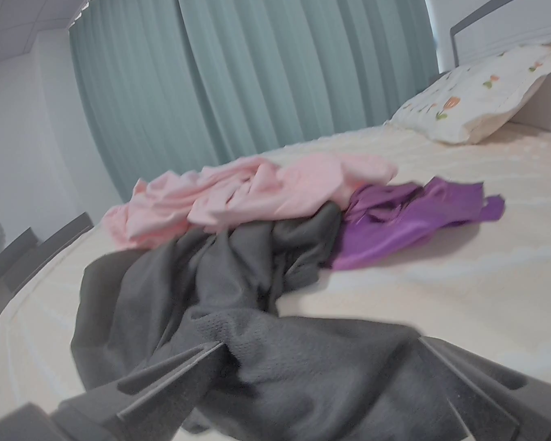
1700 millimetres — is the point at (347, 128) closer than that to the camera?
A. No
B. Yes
B. Yes
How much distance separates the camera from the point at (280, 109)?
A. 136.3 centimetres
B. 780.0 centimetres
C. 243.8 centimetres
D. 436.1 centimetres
A. 136.3 centimetres
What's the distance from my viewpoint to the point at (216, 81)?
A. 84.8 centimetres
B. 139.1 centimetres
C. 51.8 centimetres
B. 139.1 centimetres
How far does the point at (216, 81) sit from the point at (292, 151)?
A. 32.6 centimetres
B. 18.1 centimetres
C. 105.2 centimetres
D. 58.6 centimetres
C. 105.2 centimetres
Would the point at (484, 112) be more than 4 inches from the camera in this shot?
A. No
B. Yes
B. Yes
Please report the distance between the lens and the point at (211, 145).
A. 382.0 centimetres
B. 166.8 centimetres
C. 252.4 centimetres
B. 166.8 centimetres
